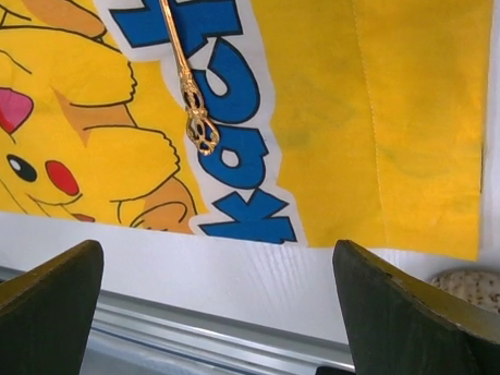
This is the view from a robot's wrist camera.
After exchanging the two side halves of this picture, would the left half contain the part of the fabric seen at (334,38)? Yes.
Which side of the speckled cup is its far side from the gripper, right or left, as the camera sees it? Right.
